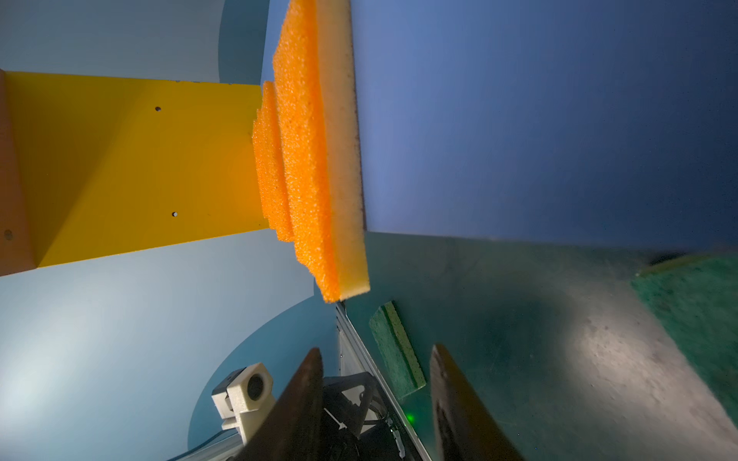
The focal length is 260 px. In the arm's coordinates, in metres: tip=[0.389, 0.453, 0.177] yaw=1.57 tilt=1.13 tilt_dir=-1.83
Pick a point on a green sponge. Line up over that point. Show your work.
Green sponge: at (388, 332)
Where the gripper would land: (594, 267)
Gap right in the image ≈ -0.223 m
Gap up in the image ≈ -0.187 m
Image right, in the arm's axes = (cos(yaw), sin(yaw)) = (cos(1.57), sin(1.57)) = (0.001, 1.000)
Image up, in the arm's axes = (-sin(yaw), cos(yaw)) = (-1.000, 0.001)
Move = gap right × image right + gap up × image up = -0.223 × (0.001, 1.000) + (-0.187) × (-1.000, 0.001) = (0.187, -0.223) m
New position = tip + move = (0.389, 0.453) + (0.187, -0.223) = (0.576, 0.230) m
Distance to move = √(0.187² + (-0.223)²) = 0.291 m
Lined up to begin with (within 0.02 m)? 0.291 ≥ 0.02, so no
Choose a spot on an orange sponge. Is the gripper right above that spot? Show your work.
Orange sponge: at (313, 56)
Where the gripper would land: (594, 267)
Gap right in the image ≈ -0.035 m
Gap up in the image ≈ 0.102 m
Image right, in the arm's axes = (cos(yaw), sin(yaw)) = (cos(1.57), sin(1.57)) = (0.001, 1.000)
Image up, in the arm's axes = (-sin(yaw), cos(yaw)) = (-1.000, 0.001)
Move = gap right × image right + gap up × image up = -0.035 × (0.001, 1.000) + 0.102 × (-1.000, 0.001) = (-0.102, -0.035) m
New position = tip + move = (0.389, 0.453) + (-0.102, -0.035) = (0.287, 0.418) m
Distance to move = √((-0.102)² + (-0.035)²) = 0.108 m
Lined up (within 0.02 m)? 0.108 ≥ 0.02, so no
